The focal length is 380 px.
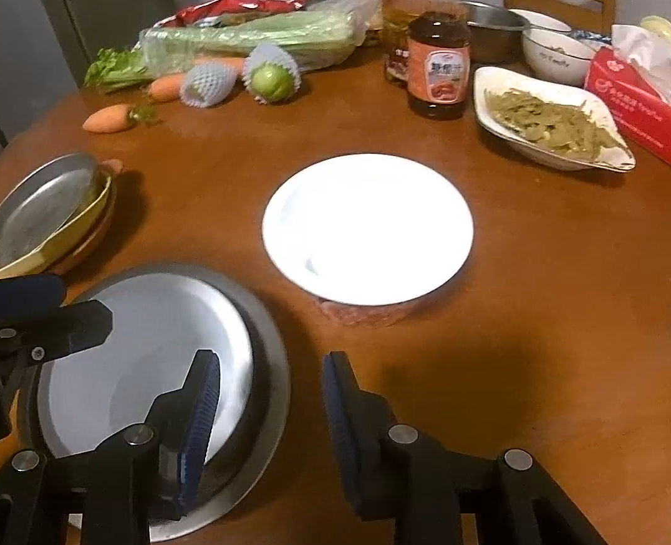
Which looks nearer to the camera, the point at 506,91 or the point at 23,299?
the point at 23,299

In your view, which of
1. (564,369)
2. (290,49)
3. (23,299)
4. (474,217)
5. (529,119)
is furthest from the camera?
(290,49)

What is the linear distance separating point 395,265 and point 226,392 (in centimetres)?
10.0

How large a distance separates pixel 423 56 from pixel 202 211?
0.790 ft

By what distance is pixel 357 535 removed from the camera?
0.495 ft

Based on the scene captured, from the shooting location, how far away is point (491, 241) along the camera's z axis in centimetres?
25.6

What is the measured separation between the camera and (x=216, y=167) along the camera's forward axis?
0.322 meters

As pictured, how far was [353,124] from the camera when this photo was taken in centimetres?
35.4

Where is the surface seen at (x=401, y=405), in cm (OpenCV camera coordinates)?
(3.6, 6.9, 19.1)

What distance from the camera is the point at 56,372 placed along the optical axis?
145 millimetres

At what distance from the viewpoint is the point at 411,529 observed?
52 millimetres

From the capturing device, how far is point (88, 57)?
29.86 inches

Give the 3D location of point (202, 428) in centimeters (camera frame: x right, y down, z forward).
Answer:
(-3.1, 3.8, 8.4)

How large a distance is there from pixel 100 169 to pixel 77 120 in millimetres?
285

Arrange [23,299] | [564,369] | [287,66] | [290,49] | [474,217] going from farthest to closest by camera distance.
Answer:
[290,49] → [287,66] → [474,217] → [564,369] → [23,299]

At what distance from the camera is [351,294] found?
0.170 m

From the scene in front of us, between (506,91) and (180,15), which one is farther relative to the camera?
(180,15)

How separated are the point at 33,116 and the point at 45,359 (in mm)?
1192

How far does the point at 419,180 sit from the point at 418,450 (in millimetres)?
174

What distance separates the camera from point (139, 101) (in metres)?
0.438

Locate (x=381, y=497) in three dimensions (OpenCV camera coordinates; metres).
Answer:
(0.010, 0.044, 0.066)

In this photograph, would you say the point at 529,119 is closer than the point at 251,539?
No

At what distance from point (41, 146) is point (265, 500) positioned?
0.527 m
